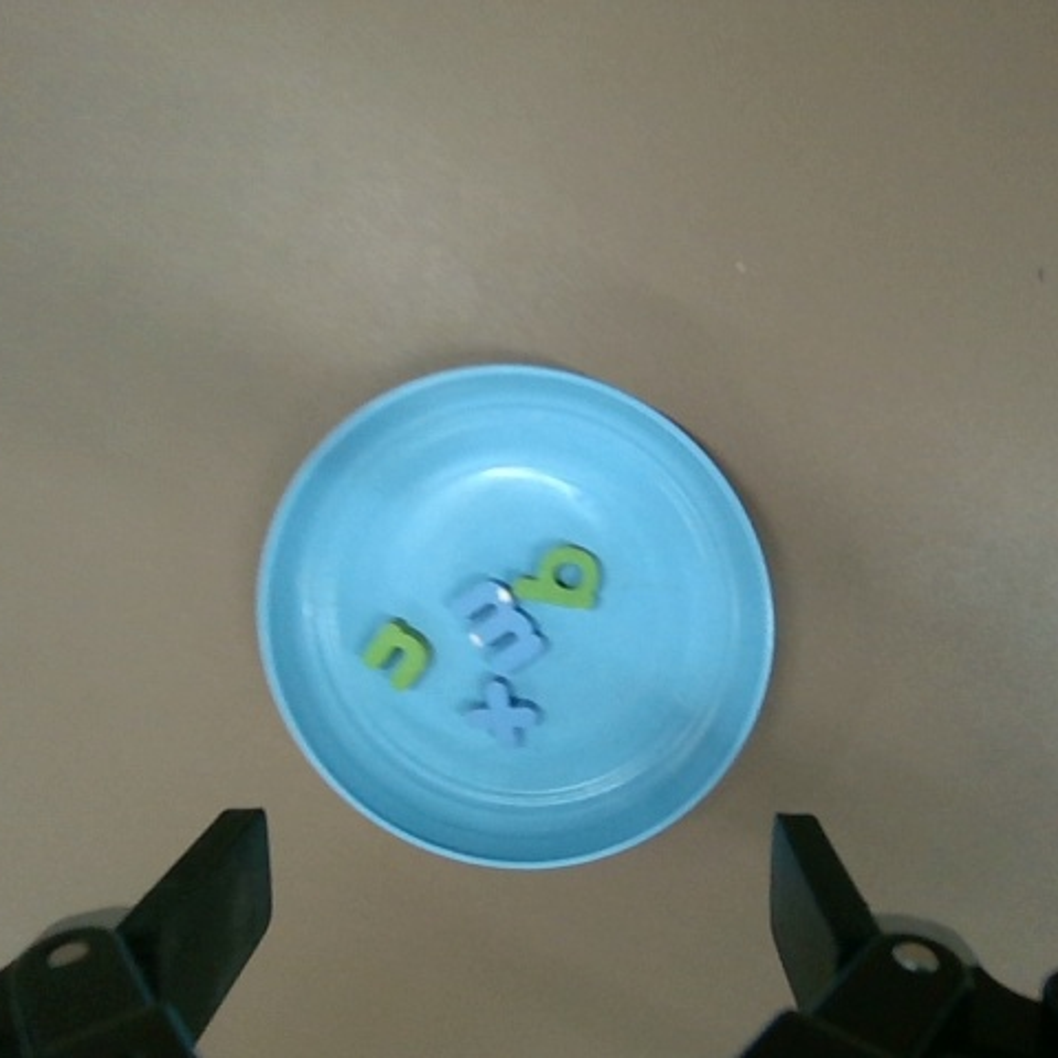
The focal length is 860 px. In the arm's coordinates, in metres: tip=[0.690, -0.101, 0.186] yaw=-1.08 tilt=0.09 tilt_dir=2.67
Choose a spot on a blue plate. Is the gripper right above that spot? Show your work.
Blue plate: pixel (514, 600)
Spot straight below the gripper: (580, 631)
Error right in the picture ~ -0.026 m
Error up in the picture ~ 0.013 m
Picture right, in the arm's axes = (cos(yaw), sin(yaw)) = (cos(-1.08), sin(-1.08)) = (0.471, -0.882)
Picture up, in the arm's axes = (-sin(yaw), cos(yaw)) = (0.882, 0.471)
Move = error right * picture right + error up * picture up = -0.026 * (0.471, -0.882) + 0.013 * (0.882, 0.471) = (-0.001, 0.029) m
Goal = tip + move = (0.690, -0.101) + (-0.001, 0.029) = (0.689, -0.072) m
Length of the move = sqrt((-0.001)**2 + 0.029**2) = 0.029 m
Lined up (within 0.02 m)? 0.029 >= 0.02, so no
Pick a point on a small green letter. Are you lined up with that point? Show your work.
Small green letter: pixel (397, 644)
Spot straight below the gripper: (580, 631)
Error right in the picture ~ -0.074 m
Error up in the picture ~ -0.006 m
Picture right, in the arm's axes = (cos(yaw), sin(yaw)) = (cos(-1.08), sin(-1.08)) = (0.471, -0.882)
Picture up, in the arm's axes = (-sin(yaw), cos(yaw)) = (0.882, 0.471)
Move = error right * picture right + error up * picture up = -0.074 * (0.471, -0.882) + (-0.006) * (0.882, 0.471) = (-0.040, 0.062) m
Goal = tip + move = (0.690, -0.101) + (-0.040, 0.062) = (0.650, -0.039) m
Length of the move = sqrt((-0.040)**2 + 0.062**2) = 0.074 m
Lined up (within 0.02 m)? 0.074 >= 0.02, so no
